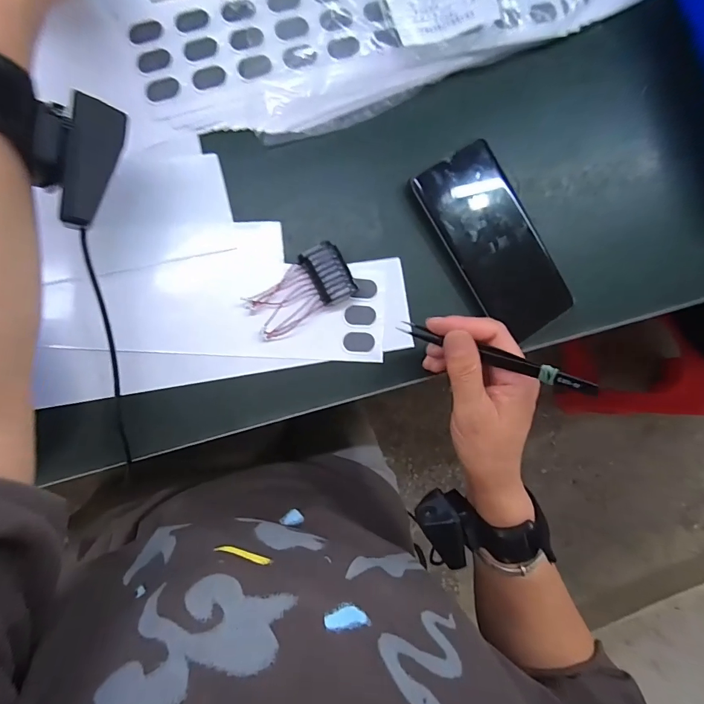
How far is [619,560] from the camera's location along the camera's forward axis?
1.14 m

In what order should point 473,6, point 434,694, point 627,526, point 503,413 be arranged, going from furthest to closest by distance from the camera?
point 627,526 → point 473,6 → point 503,413 → point 434,694

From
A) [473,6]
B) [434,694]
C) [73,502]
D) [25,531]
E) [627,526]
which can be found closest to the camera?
[25,531]

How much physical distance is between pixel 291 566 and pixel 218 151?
0.30m

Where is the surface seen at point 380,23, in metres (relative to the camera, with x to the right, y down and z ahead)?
(0.021, -0.241, 0.296)

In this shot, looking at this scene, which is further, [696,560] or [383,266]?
[696,560]

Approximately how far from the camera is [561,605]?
1.079 feet

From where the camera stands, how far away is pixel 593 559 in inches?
46.45

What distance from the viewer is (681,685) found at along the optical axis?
0.85m

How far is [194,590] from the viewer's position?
22.1 centimetres

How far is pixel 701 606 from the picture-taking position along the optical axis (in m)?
1.10

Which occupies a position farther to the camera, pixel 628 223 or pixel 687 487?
pixel 687 487

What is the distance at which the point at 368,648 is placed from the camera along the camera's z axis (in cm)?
22.1

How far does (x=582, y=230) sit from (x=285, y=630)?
0.37 meters

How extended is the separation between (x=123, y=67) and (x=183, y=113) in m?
0.05

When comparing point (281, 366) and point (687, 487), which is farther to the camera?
point (687, 487)

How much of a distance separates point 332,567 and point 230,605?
0.08m

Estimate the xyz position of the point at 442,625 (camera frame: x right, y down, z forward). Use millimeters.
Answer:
(57, 171, 252)

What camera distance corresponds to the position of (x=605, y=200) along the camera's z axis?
0.35 m

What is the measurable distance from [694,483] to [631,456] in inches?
11.96

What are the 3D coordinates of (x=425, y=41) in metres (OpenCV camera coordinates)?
(0.055, -0.230, 0.298)

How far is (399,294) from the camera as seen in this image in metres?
0.33

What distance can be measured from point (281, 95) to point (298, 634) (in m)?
0.35
